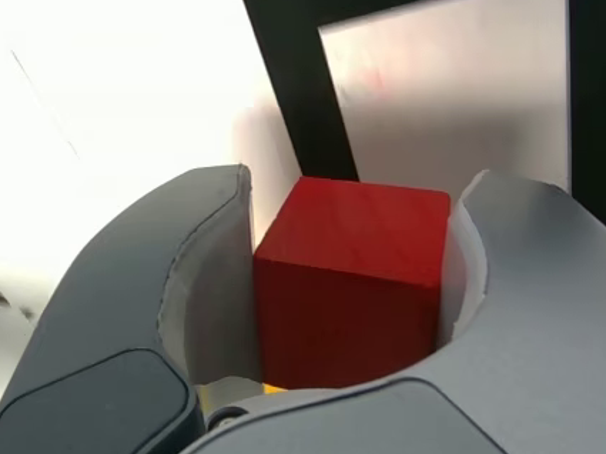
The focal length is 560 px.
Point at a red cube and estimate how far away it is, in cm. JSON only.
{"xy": [350, 256], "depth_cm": 11.3}
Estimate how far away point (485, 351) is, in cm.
6.6
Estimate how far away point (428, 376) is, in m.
0.064
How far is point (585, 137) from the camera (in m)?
0.157
